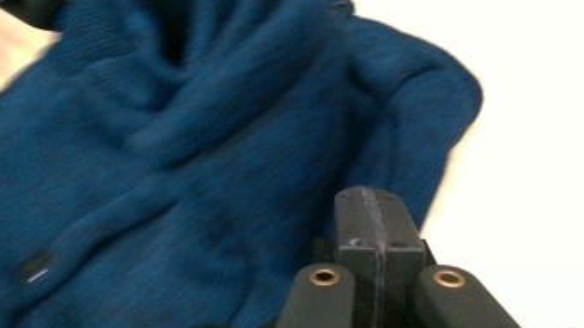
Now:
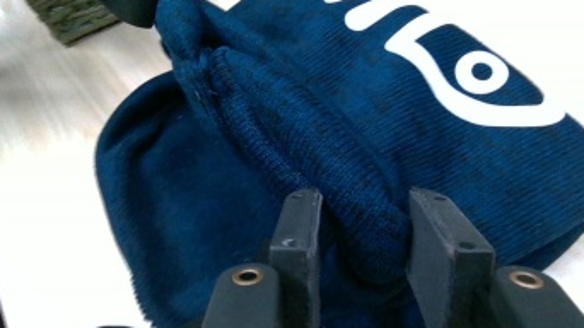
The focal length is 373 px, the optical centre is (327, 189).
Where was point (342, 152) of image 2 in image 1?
moved
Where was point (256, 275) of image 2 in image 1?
on the gripper
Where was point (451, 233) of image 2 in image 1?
on the gripper
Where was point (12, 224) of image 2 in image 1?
out of view
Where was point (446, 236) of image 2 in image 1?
on the gripper
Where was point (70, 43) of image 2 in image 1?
out of view
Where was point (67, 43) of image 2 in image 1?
out of view
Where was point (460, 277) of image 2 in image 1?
on the gripper
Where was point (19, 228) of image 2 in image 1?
out of view
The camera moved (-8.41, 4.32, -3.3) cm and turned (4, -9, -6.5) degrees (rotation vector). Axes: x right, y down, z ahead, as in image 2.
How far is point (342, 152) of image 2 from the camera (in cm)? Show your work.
Match in image 1: it moved, so can't triangulate
Depth by eye ≈ 9.8 cm
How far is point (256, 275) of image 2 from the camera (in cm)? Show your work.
Match in image 1: it moves with the camera, so can't triangulate
Depth by eye ≈ 6.9 cm
